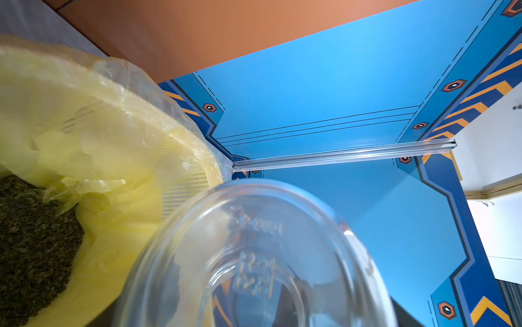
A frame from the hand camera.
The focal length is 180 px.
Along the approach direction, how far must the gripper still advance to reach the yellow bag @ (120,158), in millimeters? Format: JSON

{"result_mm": 126}

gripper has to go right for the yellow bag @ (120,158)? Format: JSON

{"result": false}

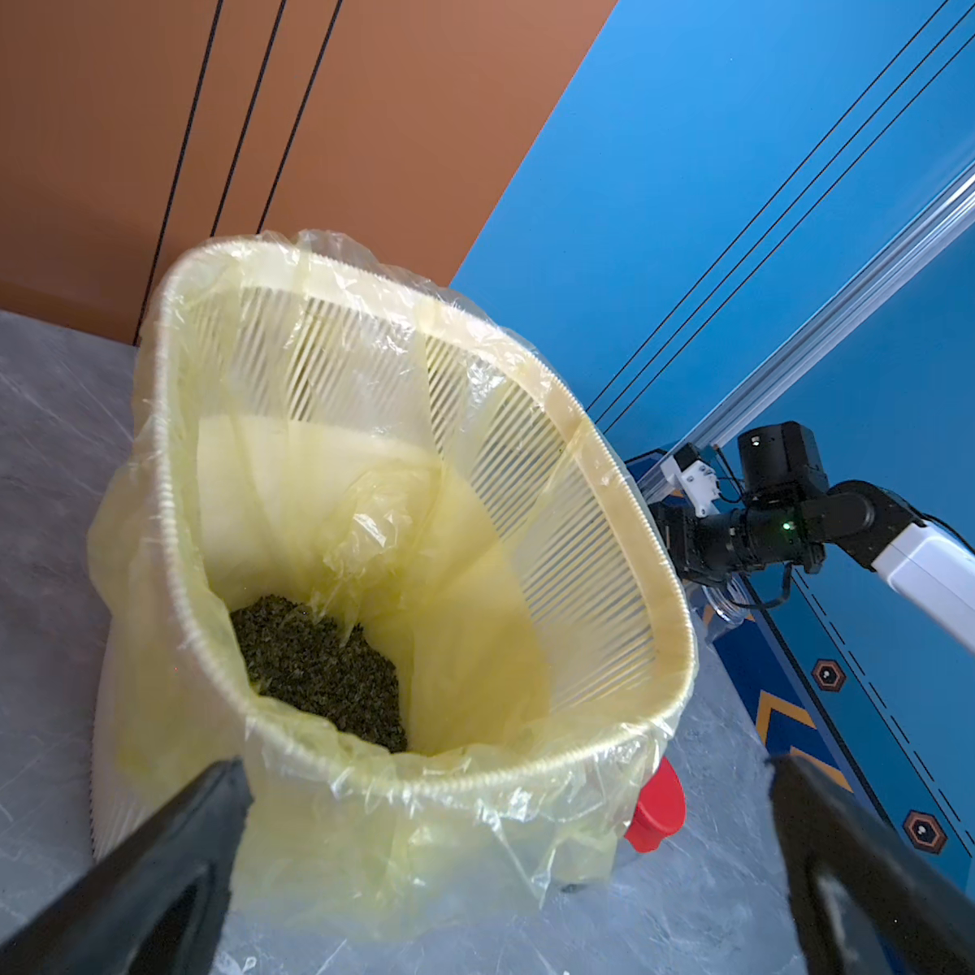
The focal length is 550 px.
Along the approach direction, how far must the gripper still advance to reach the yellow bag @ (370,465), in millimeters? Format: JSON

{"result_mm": 285}

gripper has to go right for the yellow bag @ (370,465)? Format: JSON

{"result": false}

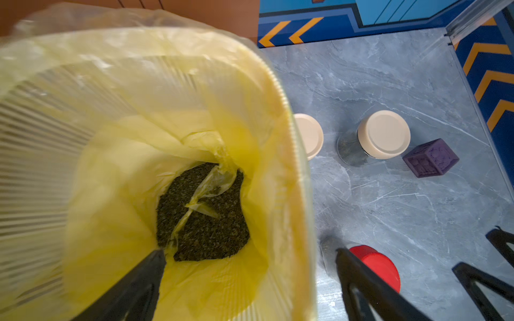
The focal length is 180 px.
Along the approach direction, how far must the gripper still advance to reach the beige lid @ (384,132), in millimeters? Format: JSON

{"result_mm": 244}

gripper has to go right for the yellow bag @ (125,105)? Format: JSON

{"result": false}

